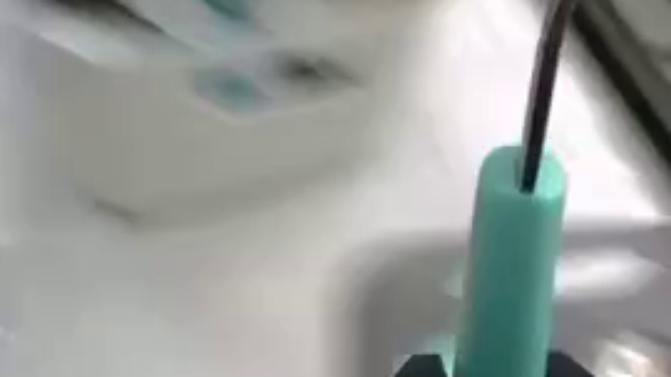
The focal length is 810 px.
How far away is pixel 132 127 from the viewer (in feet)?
0.875

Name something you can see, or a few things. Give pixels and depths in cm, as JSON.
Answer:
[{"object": "teal-green handle", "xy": [513, 291], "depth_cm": 8.5}]

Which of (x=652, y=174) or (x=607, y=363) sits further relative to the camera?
(x=652, y=174)

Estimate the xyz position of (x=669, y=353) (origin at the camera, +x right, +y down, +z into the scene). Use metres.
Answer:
(0.118, 0.058, 0.273)

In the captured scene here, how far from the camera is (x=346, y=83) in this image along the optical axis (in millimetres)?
291

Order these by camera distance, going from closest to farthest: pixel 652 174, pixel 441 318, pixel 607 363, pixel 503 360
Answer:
pixel 503 360 < pixel 607 363 < pixel 441 318 < pixel 652 174

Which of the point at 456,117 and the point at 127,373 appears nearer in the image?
the point at 127,373

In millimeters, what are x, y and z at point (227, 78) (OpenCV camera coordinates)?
(-32, -34, 262)

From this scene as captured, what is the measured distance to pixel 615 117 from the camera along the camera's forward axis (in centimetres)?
37.2

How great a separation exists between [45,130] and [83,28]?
61 mm

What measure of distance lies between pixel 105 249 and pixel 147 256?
0.015 meters

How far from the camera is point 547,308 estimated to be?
0.285 ft

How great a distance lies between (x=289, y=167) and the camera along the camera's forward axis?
31.3 cm

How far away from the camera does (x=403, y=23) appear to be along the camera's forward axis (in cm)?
27.9

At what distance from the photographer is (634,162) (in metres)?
0.354

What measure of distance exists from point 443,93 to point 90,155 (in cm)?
16.2

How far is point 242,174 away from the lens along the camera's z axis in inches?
11.99

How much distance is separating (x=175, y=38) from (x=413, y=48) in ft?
0.422
